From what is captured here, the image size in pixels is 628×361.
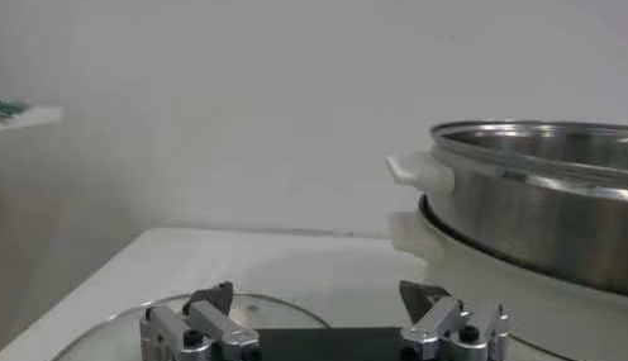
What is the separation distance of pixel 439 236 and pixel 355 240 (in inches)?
14.94

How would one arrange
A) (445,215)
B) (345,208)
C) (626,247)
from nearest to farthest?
(626,247), (445,215), (345,208)

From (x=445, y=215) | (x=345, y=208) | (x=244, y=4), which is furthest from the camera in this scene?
(x=345, y=208)

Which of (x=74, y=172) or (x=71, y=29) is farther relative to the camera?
(x=74, y=172)

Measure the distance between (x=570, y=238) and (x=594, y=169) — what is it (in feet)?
0.137

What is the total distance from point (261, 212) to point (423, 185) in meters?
0.434

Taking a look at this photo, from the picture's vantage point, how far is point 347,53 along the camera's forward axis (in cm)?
64.5

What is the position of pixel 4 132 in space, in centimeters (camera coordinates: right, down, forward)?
(-53.9, -8.4, 69.8)

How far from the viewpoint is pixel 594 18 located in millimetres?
617

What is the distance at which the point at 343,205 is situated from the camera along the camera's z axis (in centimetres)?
70.6

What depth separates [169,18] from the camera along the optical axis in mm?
645

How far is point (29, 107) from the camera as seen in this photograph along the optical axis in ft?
1.788

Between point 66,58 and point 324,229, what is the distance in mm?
513

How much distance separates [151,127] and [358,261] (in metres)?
0.405

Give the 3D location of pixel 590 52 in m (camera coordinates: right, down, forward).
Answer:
(0.406, -0.188, 0.629)

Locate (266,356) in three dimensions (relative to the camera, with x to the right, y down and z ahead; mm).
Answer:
(-18, 66, 153)

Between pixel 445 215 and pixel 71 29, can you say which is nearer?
pixel 445 215

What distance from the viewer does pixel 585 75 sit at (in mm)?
637

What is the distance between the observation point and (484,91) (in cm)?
65.0

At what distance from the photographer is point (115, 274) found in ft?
1.773

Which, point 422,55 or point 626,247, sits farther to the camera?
point 422,55

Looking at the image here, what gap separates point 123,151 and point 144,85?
0.394 ft

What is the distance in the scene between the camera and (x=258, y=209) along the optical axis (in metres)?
0.715
